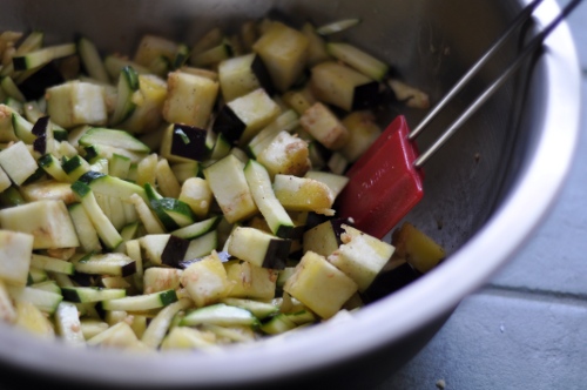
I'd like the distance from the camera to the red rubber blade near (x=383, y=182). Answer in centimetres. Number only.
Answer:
53.6
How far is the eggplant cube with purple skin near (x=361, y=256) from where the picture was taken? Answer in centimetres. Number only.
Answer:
50.1
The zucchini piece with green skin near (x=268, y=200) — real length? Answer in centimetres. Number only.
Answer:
4.1
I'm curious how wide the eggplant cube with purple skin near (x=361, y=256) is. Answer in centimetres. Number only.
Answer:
2.3
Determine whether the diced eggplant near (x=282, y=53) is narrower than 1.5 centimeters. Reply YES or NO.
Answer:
NO
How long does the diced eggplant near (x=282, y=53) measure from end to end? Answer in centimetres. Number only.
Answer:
3.7
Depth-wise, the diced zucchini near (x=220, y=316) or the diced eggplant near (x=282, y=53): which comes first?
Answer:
diced zucchini
